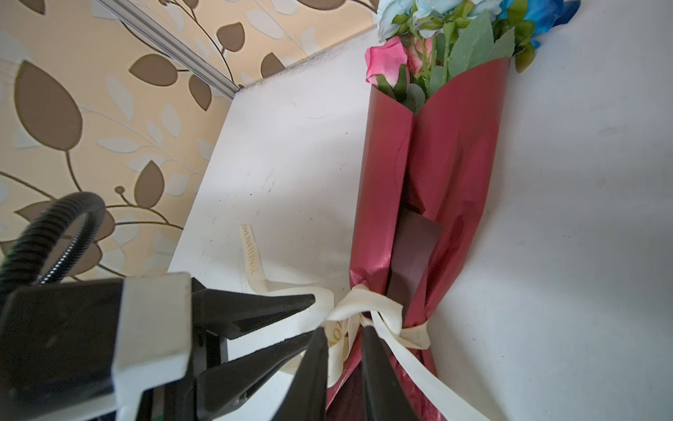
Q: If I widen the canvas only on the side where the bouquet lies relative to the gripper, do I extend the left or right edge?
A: right
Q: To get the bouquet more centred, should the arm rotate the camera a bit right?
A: yes
